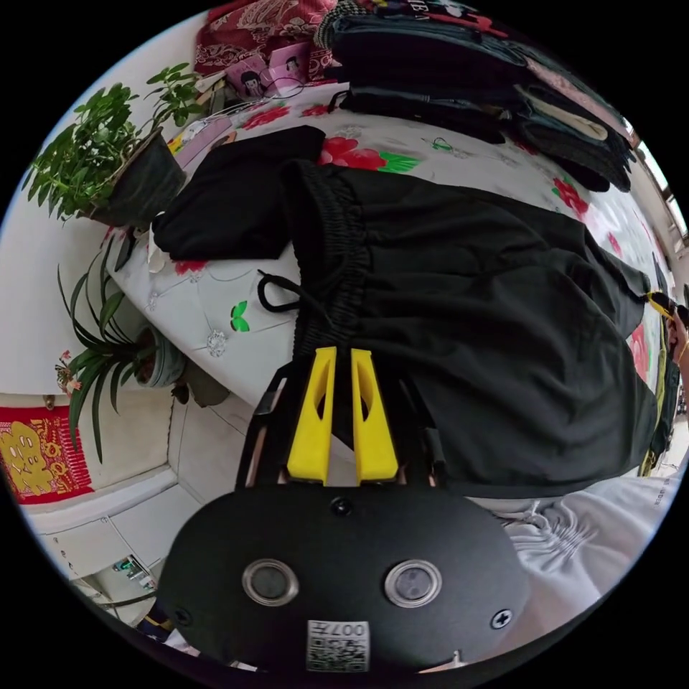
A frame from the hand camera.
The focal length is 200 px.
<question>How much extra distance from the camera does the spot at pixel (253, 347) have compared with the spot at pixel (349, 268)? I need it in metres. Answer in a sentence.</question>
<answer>The difference in camera distance, the spot at pixel (253, 347) minus the spot at pixel (349, 268), is 0.032 m.</answer>
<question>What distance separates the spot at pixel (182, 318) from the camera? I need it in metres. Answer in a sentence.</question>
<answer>The distance from the camera to the spot at pixel (182, 318) is 0.229 m.</answer>
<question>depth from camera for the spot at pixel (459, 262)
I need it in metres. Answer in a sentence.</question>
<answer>The distance from the camera to the spot at pixel (459, 262) is 0.176 m.</answer>
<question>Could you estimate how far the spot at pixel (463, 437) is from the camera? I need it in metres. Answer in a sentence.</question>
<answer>The camera sees the spot at pixel (463, 437) at a depth of 0.152 m.</answer>
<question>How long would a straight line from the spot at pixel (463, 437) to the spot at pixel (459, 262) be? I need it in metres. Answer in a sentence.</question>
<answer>The distance separating the spot at pixel (463, 437) and the spot at pixel (459, 262) is roughly 0.170 m.</answer>
